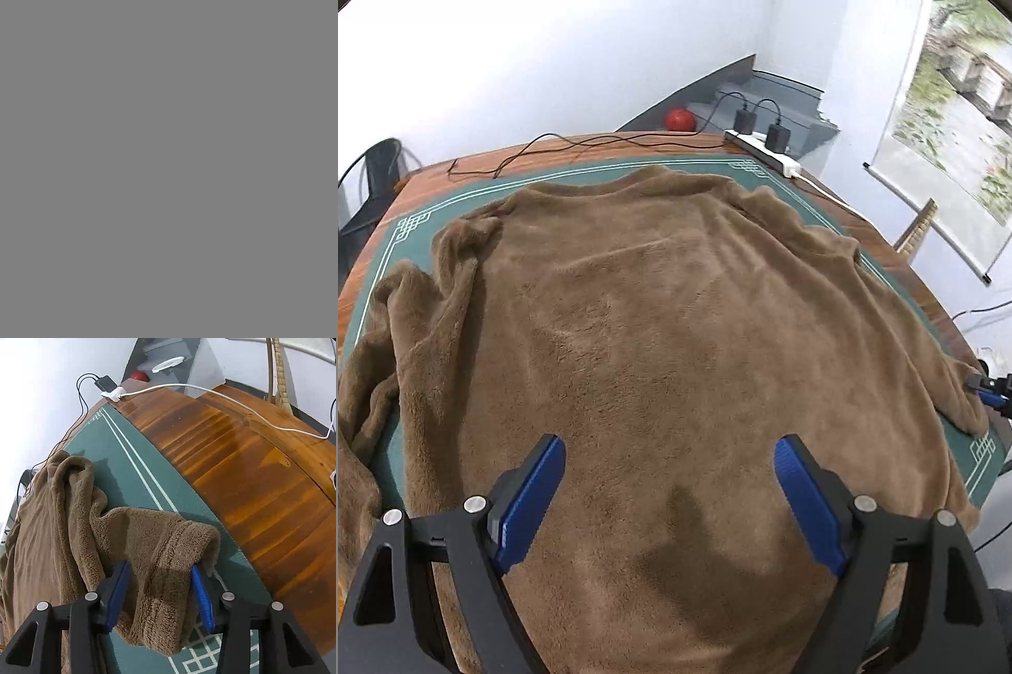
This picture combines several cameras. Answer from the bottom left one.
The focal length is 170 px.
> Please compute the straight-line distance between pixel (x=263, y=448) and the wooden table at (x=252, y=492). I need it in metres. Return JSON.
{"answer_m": 0.060}
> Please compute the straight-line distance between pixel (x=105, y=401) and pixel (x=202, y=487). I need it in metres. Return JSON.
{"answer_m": 0.626}
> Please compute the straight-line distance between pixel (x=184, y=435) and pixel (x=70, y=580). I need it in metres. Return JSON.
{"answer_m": 0.248}
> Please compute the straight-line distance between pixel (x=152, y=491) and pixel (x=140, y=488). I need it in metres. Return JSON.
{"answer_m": 0.022}
